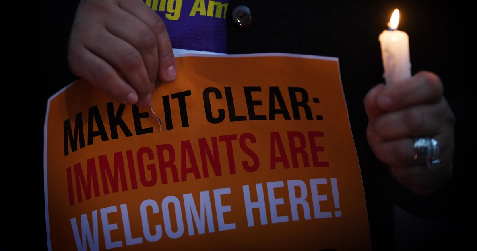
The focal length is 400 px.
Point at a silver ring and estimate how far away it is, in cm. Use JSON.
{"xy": [426, 151], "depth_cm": 31.9}
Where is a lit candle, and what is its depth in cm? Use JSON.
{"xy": [395, 51], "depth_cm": 26.3}
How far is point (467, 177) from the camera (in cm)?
41.9
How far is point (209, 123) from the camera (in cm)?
38.4
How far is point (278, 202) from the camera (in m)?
0.37
